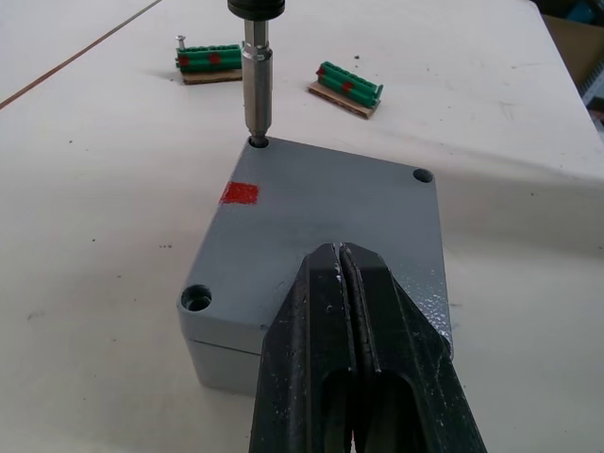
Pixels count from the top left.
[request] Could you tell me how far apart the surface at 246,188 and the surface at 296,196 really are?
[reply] 0.018 meters
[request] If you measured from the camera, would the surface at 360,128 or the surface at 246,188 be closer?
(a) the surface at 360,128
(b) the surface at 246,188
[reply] b
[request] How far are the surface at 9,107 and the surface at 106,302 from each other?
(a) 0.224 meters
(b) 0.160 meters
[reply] b
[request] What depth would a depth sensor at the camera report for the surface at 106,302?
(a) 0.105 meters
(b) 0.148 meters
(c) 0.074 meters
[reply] b
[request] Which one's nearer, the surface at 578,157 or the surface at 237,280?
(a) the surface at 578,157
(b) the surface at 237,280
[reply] b
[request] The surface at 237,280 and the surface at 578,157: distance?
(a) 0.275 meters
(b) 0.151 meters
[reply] a
